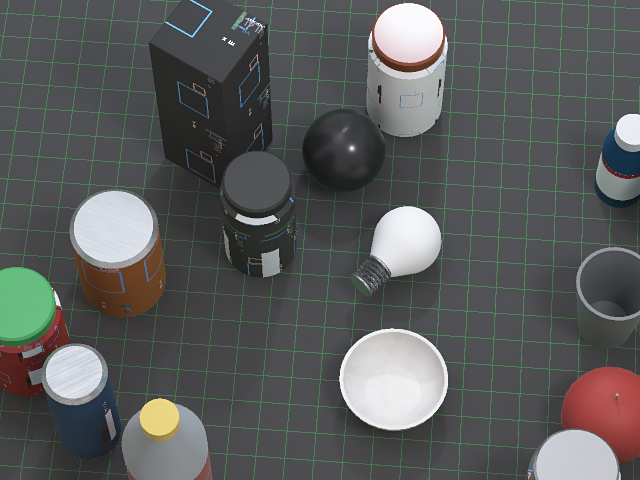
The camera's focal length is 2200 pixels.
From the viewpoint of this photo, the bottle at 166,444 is 1.70 metres away.
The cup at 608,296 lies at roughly 1.91 metres from the camera.
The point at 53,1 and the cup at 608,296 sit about 0.59 metres from each other.
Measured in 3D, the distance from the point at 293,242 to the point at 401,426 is 0.19 metres.
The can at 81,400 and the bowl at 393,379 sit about 0.29 metres from each other.
